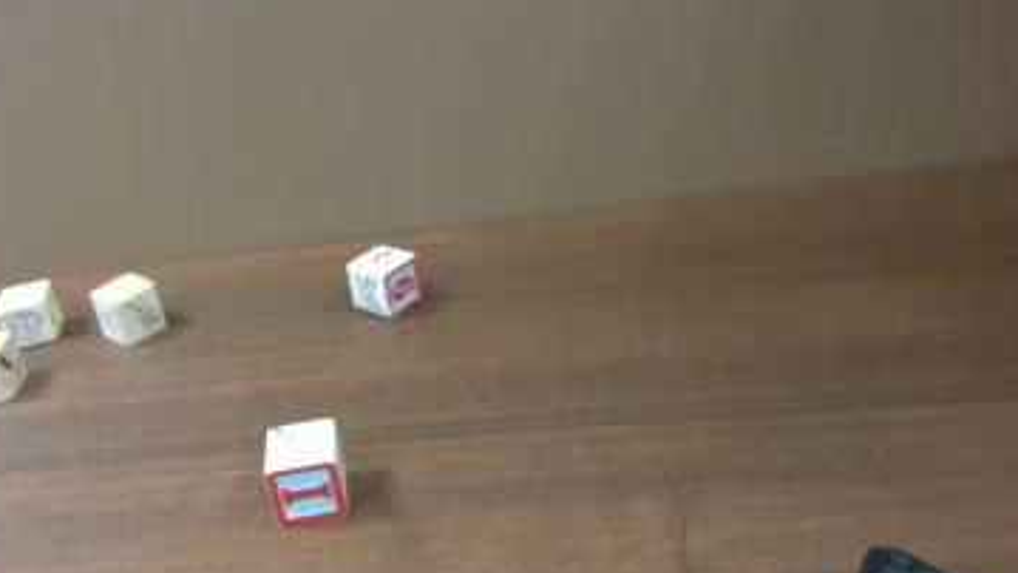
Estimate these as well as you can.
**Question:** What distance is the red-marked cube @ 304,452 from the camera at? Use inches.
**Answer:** ~15.1 in

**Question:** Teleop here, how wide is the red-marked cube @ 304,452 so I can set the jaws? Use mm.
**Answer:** ~32 mm

